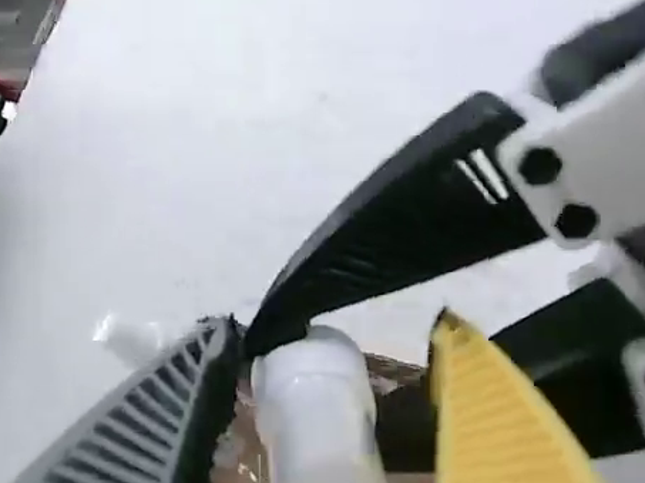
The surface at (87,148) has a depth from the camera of 510 mm.
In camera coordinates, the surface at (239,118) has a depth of 469 mm.
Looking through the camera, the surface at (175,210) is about 456 mm away.
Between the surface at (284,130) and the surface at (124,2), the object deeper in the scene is the surface at (124,2).
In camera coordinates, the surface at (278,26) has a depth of 492 mm.
